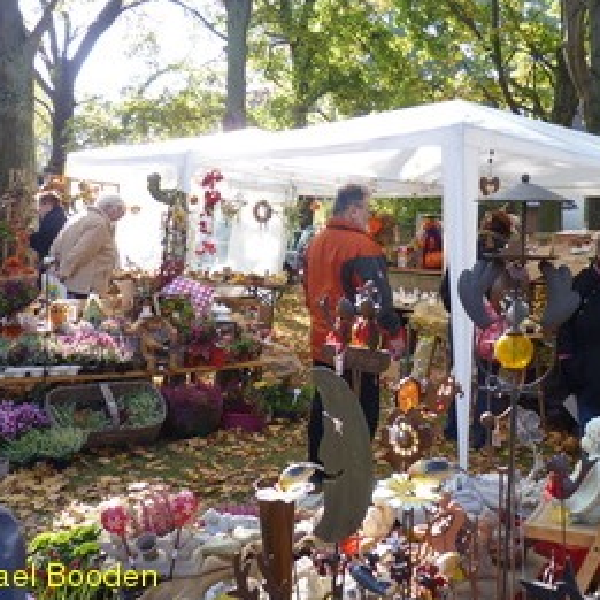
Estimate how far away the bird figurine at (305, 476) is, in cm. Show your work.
Opposite edges: (277, 477), (327, 474)
Actual span: about 12.0 cm
Span in pixels = sqrt((327 - 277)^2 + (477 - 474)^2) = 50 px
Focal length: about 950 px
Distance from the camera = focal length * actual span / span in pixels = 950 * 12.0 / 50 = 228.0 cm
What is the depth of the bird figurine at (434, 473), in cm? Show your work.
Opposite edges: (411, 464), (458, 473)
Actual span: about 11.5 cm
Span in pixels = sqrt((458 - 411)^2 + (473 - 464)^2) = 48 px
Distance from the camera = focal length * actual span / span in pixels = 950 * 11.5 / 48 = 227.6 cm
